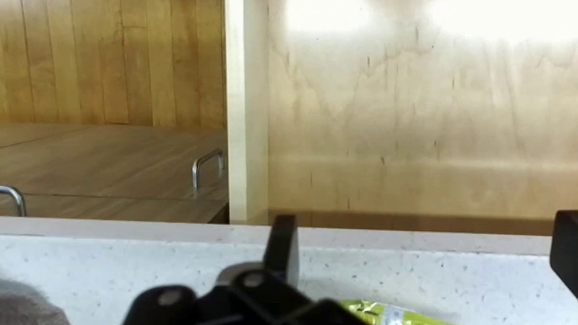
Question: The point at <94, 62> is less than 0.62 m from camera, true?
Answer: No

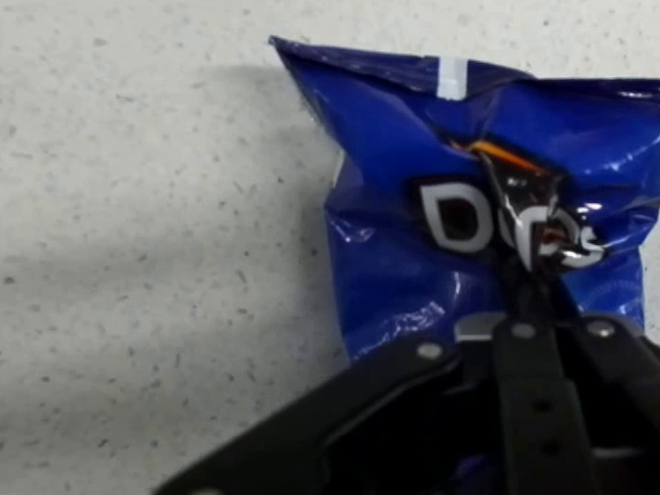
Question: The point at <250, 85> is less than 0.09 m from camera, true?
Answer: No

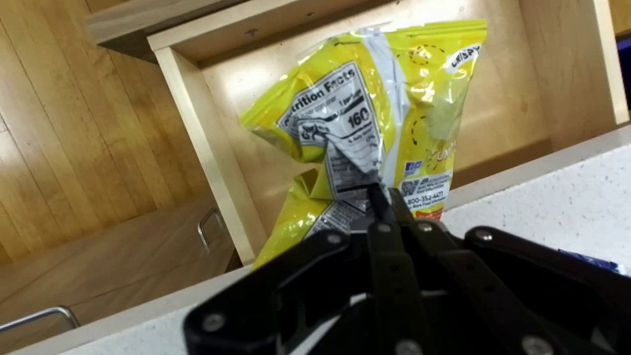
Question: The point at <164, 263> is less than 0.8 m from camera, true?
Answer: Yes

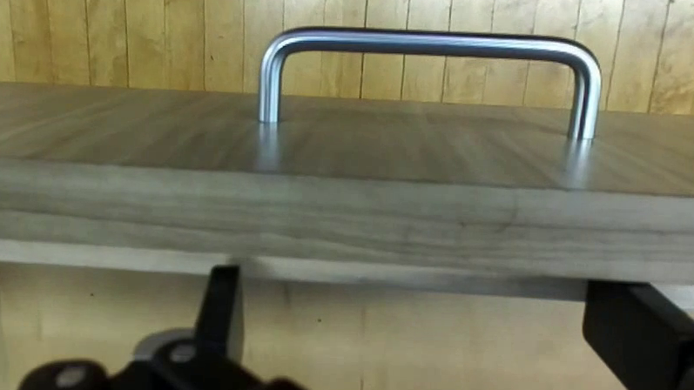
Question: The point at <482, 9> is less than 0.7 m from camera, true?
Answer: No

